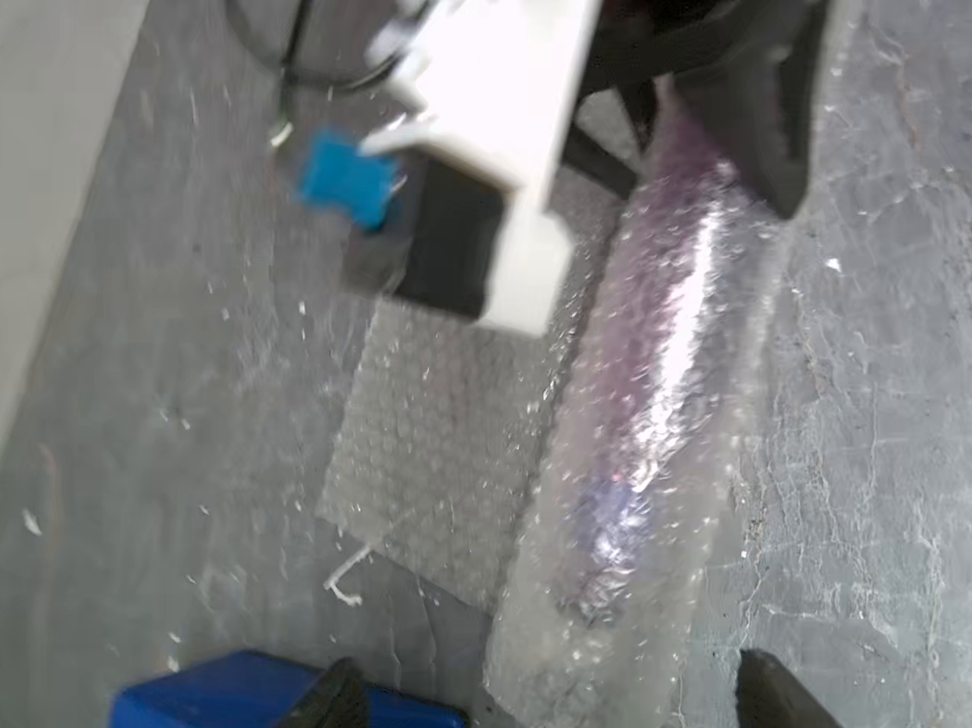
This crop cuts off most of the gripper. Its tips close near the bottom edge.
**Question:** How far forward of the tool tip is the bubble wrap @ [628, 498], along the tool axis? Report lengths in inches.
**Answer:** 3.0

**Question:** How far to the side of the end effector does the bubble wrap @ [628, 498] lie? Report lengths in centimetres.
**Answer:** right 2.6

